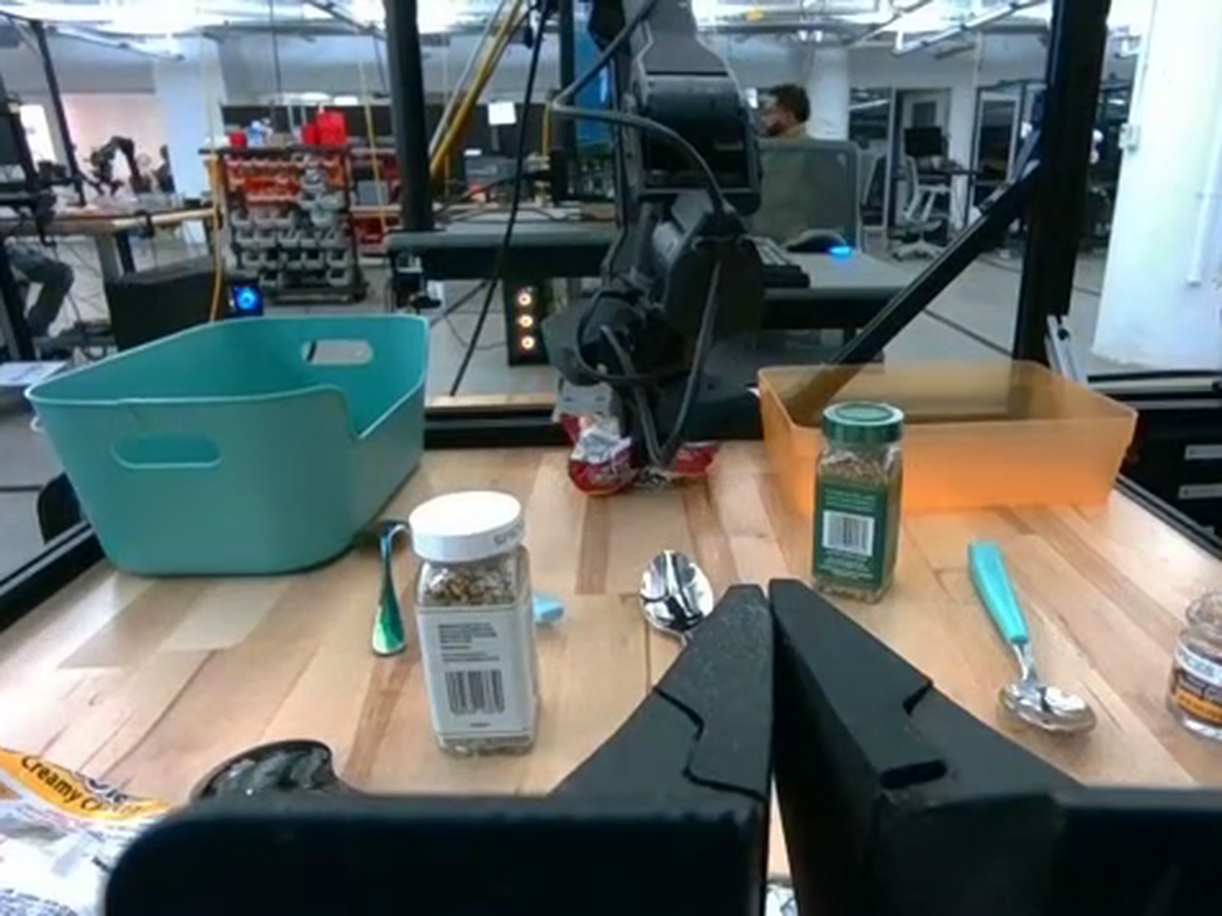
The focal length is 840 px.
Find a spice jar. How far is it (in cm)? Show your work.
Position in the image: (474, 595)
Edge pixels: (465, 492), (486, 751)
Size in pixels = sqrt((486 - 465)**2 + (751 - 492)**2) = 260 px
True size ~ 11.2 cm
Depth = focal length * true size / size in pixels = 840 * 11.2 / 260 = 36.2 cm
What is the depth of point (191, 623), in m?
0.467
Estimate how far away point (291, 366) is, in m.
0.716
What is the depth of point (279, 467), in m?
0.479
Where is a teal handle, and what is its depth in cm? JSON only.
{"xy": [989, 569], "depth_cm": 48.4}
